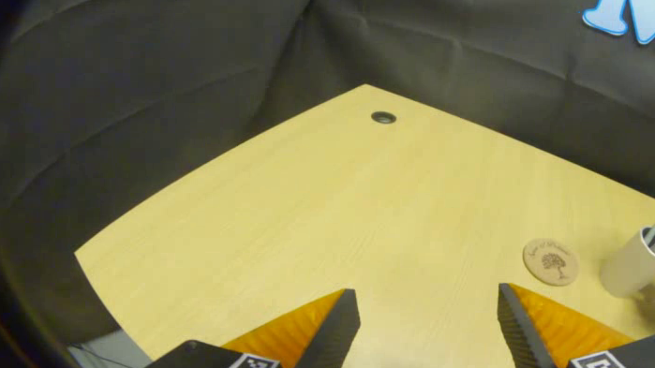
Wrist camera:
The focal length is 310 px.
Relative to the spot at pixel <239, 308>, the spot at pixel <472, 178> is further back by twenty centimetres.
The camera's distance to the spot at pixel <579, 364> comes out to five centimetres.
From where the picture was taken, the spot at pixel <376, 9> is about seventy-nine centimetres away.
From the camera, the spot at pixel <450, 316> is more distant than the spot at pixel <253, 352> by twenty centimetres.
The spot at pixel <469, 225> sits forty-one centimetres from the camera.
